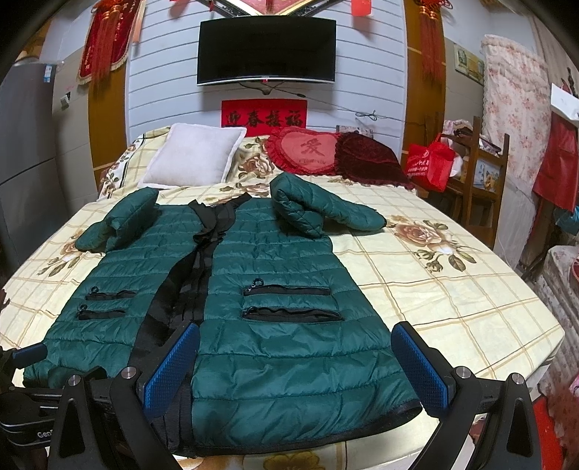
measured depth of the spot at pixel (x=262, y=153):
117 centimetres.
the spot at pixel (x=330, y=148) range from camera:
118 centimetres.
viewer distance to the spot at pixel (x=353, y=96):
115 centimetres.
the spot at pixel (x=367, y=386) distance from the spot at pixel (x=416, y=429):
8 centimetres.
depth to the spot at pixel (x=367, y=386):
16 centimetres.
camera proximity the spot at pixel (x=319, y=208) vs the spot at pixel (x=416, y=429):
The spot at pixel (x=416, y=429).
